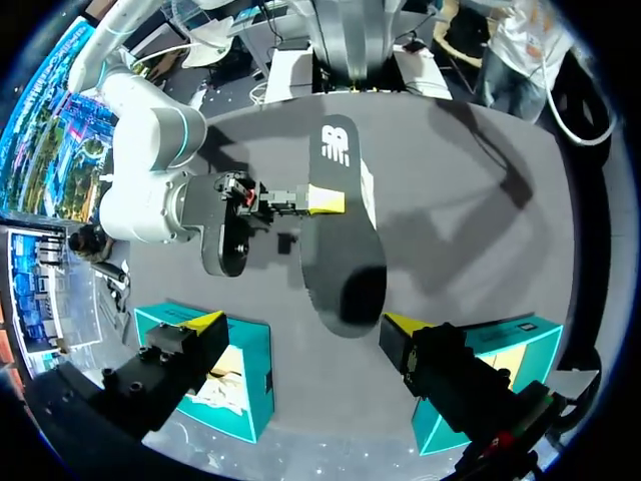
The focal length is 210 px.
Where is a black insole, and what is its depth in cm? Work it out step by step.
Position in the image: (342, 250)
Opposite edges: (302, 233), (370, 221)
Size in the image = √((370 − 302)² + (233 − 221)²) = 69 px
Real size ≈ 7.2 cm
Distance from the camera = focal length × real size / size in the image = 210 × 7.2 / 69 = 21.9 cm
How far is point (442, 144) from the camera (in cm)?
41.7
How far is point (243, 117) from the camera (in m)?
0.54
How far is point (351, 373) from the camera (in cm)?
42.5
